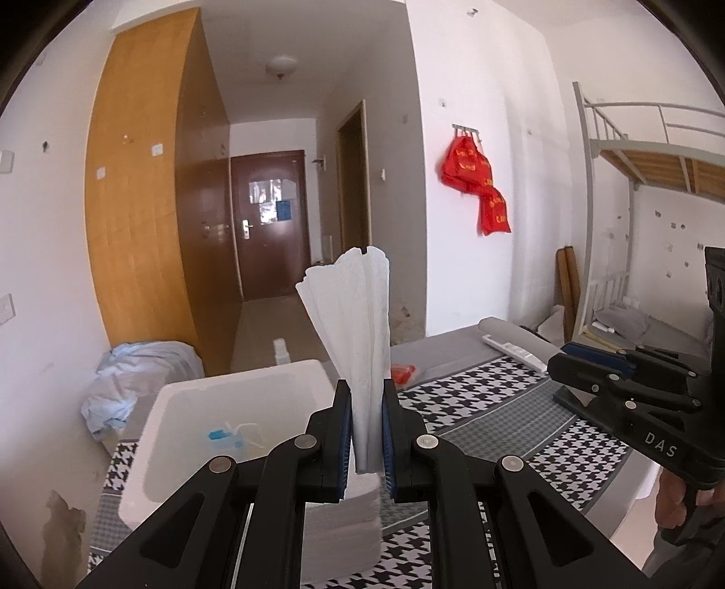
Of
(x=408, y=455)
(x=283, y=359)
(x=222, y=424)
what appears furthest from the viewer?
(x=283, y=359)

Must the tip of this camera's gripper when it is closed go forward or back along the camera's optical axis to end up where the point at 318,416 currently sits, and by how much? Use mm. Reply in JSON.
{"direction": "back", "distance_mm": 36}

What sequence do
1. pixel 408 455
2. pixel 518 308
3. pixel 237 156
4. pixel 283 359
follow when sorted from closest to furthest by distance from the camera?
1. pixel 408 455
2. pixel 283 359
3. pixel 518 308
4. pixel 237 156

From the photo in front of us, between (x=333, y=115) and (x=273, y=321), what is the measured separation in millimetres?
2382

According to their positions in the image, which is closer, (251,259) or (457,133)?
(457,133)

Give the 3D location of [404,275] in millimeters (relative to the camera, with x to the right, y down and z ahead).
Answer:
(253, -247, 1728)

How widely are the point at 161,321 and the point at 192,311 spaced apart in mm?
185

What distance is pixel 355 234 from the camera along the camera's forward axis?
276.2 centimetres

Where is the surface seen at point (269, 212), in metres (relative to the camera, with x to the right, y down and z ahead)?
(-1.262, -1.367, 3.403)

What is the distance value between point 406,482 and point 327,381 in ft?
0.612

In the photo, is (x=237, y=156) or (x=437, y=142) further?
(x=237, y=156)

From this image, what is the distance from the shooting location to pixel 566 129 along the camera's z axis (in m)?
1.545

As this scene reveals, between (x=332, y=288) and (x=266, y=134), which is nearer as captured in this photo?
(x=332, y=288)

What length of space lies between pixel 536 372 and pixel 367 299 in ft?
1.680

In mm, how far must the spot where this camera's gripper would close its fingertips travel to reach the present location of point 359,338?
26

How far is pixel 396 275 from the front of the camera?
72.11 inches

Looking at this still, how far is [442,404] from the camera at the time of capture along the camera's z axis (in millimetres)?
436

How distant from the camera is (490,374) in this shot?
19.90 inches

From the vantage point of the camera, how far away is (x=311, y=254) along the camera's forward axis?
149.32 inches

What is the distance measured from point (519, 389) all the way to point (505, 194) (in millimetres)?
1531

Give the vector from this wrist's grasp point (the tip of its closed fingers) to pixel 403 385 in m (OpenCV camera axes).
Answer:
(0.069, 0.090, 0.352)

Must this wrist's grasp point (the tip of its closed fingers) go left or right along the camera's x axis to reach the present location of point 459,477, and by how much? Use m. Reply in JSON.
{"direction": "right", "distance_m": 0.025}

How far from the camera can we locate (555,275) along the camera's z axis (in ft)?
6.377

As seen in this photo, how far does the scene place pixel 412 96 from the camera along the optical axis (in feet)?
3.892

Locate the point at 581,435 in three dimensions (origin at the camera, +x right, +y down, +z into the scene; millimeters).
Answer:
(337, 187, 305)

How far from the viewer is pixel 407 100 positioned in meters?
1.247

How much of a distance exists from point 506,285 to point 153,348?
2.157 metres
